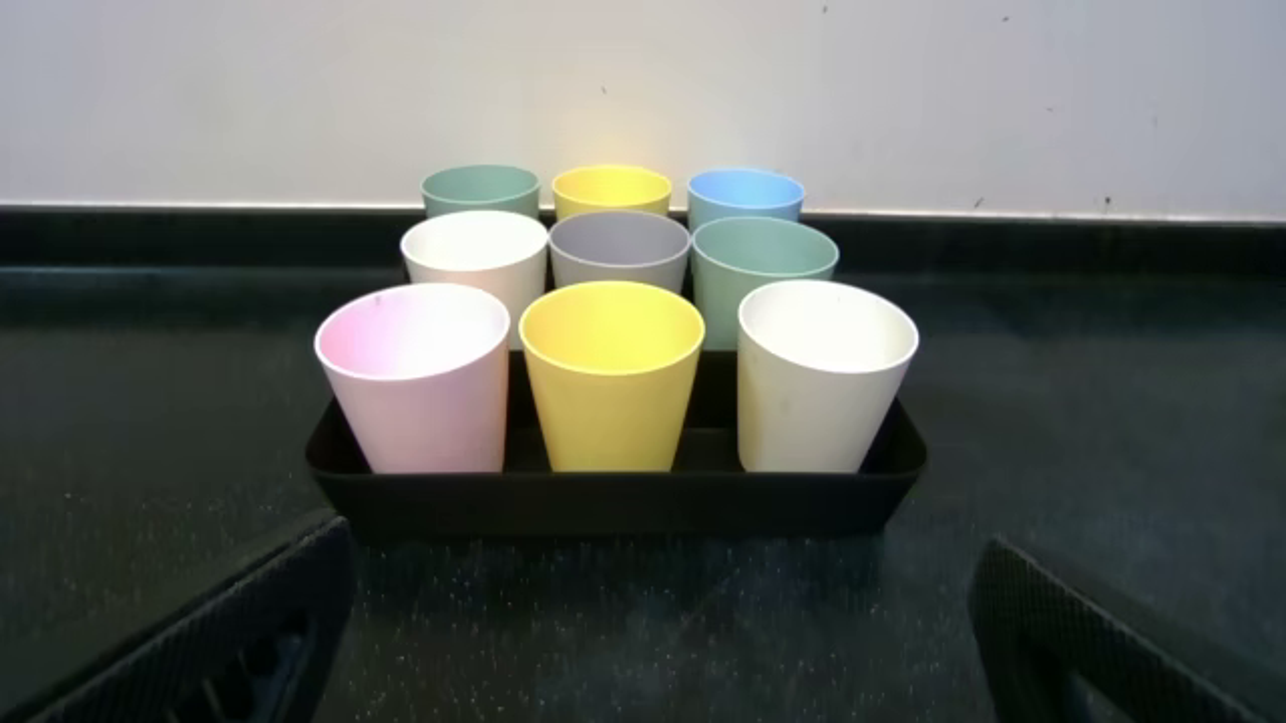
Query: What width must the gripper clear to close on the pink cup @ (x=412, y=350)?
Result: 6.6 centimetres.
Query: how wide the yellow cup @ (x=613, y=332) is?
Result: 6.2 centimetres.
Query: how wide the white cup @ (x=828, y=342) is?
Result: 6.4 centimetres.
Query: the depth at the yellow cup @ (x=613, y=332)?
Result: 29.4 centimetres.
